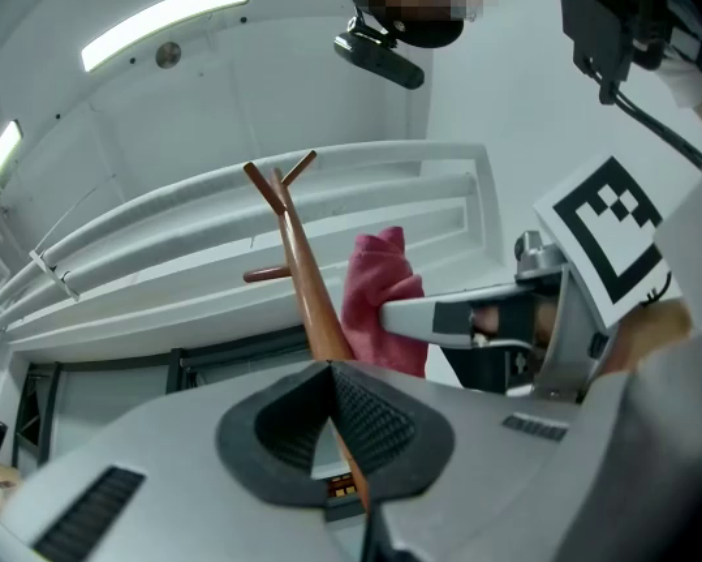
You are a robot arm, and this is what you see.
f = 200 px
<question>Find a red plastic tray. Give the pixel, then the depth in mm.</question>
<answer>I'd need a view that shows the red plastic tray, and this one doesn't.</answer>
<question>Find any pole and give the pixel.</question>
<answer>(x=300, y=273)</answer>
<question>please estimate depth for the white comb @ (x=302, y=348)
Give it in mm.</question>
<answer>The camera can't see the white comb from here.</answer>
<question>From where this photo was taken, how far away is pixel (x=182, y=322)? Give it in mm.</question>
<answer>673mm from the camera.</answer>
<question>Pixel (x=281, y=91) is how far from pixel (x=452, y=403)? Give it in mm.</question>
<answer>The distance is about 1801mm.</answer>
